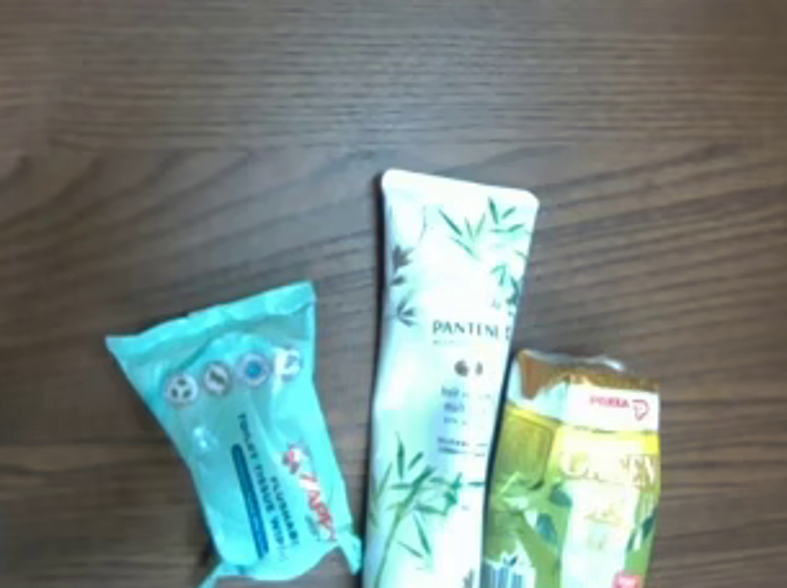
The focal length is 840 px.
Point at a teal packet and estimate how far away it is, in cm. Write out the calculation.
Location: (220, 367)
Edges: (208, 311), (284, 579)
Apparent size = sqrt((284 - 208)^2 + (579 - 311)^2) = 279 px
Real size: about 11.4 cm
Distance from the camera = focal length * real size / apparent size = 840 * 11.4 / 279 = 34.3 cm
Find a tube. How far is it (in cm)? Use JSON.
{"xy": [455, 223], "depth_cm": 37.4}
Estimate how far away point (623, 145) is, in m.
0.414
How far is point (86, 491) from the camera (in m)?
0.357
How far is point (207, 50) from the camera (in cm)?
37.4
